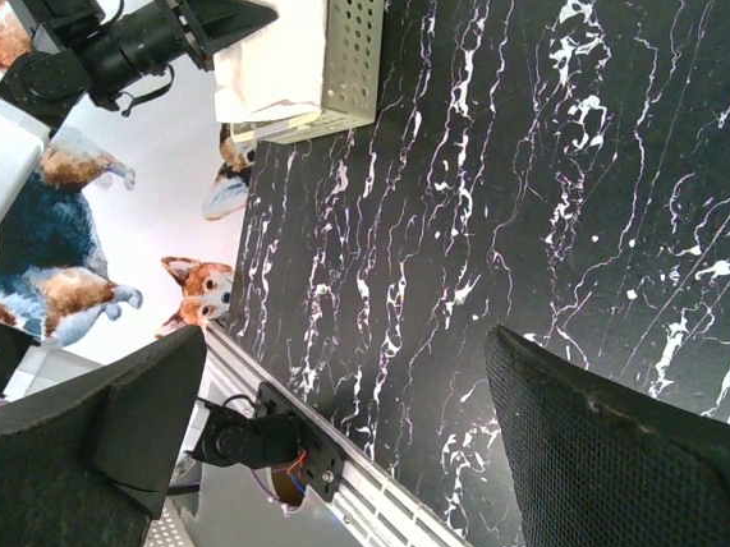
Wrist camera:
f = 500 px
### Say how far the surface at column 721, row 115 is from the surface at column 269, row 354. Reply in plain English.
About 23.3 inches, straight-line.

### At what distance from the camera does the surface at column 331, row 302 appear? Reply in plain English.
Close to 24.4 inches.

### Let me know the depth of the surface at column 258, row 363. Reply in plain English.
The surface at column 258, row 363 sits about 29.6 inches away.

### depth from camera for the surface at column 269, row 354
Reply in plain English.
About 28.7 inches.

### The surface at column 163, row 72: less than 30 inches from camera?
Yep.

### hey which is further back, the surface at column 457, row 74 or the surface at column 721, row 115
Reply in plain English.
My answer is the surface at column 457, row 74.

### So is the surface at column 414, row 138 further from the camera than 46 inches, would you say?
Nope.

